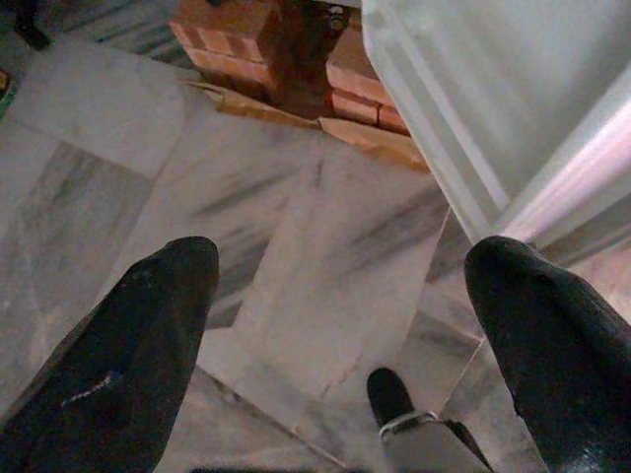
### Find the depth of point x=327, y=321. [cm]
Approx. 72.0 centimetres

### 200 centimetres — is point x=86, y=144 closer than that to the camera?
Yep

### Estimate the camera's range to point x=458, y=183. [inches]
Approx. 14.7 inches

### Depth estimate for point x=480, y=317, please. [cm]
Approx. 9.5 centimetres

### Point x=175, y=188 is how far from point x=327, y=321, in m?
Approx. 0.430 metres

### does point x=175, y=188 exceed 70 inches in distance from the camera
Nope

